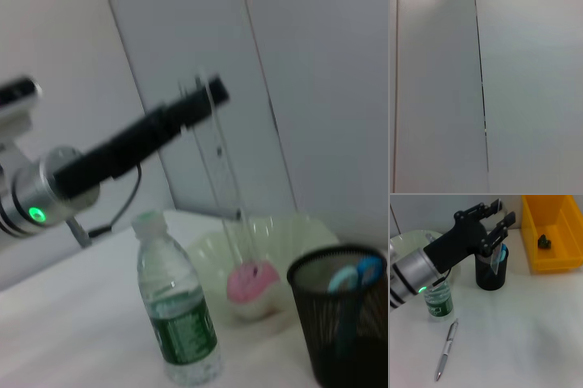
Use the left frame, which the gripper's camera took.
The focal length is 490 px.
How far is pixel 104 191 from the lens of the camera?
1.003 meters

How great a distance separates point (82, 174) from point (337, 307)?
24.0 centimetres

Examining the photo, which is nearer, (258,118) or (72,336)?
(72,336)

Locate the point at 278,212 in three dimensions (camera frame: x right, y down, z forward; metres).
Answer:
(0.137, 0.030, 0.801)

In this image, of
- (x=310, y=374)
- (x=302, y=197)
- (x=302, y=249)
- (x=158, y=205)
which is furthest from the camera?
(x=158, y=205)

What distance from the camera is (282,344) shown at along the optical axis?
0.518m

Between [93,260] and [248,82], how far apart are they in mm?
436

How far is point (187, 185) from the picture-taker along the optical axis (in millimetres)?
1016

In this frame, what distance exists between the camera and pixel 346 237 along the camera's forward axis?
69.9 centimetres

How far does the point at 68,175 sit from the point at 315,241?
337 mm

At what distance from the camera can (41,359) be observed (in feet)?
2.055

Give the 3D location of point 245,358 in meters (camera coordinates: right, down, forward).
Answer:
(0.053, 0.171, 0.513)

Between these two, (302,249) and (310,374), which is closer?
(310,374)

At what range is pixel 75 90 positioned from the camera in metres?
0.942

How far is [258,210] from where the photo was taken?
847mm

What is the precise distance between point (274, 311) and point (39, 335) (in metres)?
0.340

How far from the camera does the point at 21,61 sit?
34.70 inches

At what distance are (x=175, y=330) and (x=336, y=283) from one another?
0.164 metres

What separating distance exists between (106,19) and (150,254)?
2.131 feet

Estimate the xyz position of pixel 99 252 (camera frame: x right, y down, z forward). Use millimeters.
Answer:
(-182, 113, 940)

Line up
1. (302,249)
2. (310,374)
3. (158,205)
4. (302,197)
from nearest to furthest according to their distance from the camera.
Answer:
(310,374), (302,249), (302,197), (158,205)

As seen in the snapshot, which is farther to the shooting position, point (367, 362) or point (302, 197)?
point (302, 197)

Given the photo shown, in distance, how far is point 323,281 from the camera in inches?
18.25
